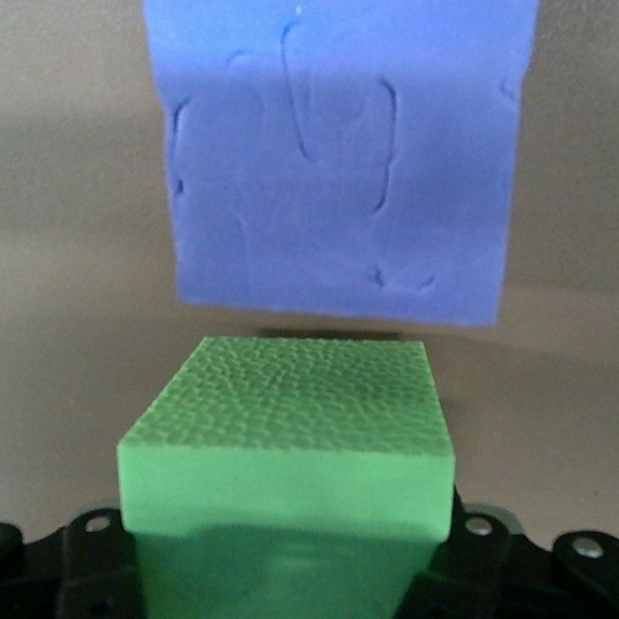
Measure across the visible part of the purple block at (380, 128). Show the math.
True size ≈ 5.6 cm
Endpoints: (166, 122), (517, 133)
Size in pixels = √((517 − 166)² + (133 − 122)²) = 351 px
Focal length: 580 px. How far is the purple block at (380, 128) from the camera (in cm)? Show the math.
Distance from the camera = focal length × true size / size in pixels = 580 × 5.6 / 351 = 9.3 cm
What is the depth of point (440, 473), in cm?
10.1
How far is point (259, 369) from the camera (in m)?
0.142
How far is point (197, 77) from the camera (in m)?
0.089
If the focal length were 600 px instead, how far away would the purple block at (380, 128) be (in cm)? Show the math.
Distance from the camera = focal length × true size / size in pixels = 600 × 5.6 / 351 = 9.6 cm
